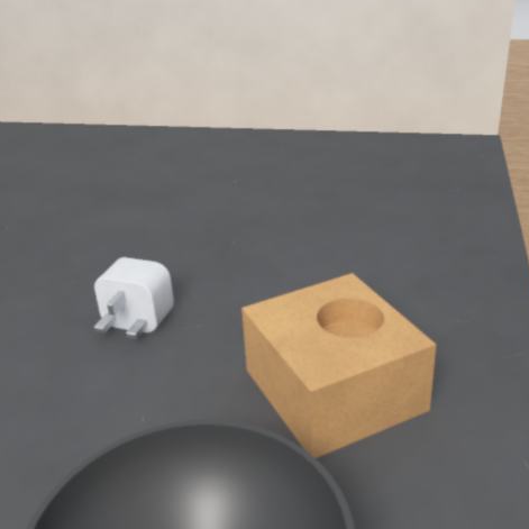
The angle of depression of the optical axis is 31 degrees.
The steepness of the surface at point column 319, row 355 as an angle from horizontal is 0 degrees.
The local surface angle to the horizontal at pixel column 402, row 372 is 90 degrees.
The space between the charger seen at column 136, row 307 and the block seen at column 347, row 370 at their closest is 0.067 metres.
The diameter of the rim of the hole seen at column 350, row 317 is 0.035 metres.
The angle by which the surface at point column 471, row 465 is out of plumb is 90 degrees.
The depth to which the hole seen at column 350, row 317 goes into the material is 0.015 metres.
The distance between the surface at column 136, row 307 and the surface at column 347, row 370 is 0.154 metres.
